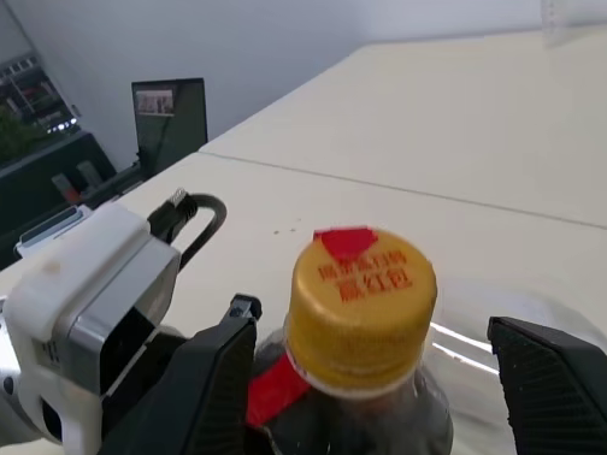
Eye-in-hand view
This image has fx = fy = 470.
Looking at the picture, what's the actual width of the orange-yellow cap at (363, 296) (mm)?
28
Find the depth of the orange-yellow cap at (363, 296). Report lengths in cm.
9.1
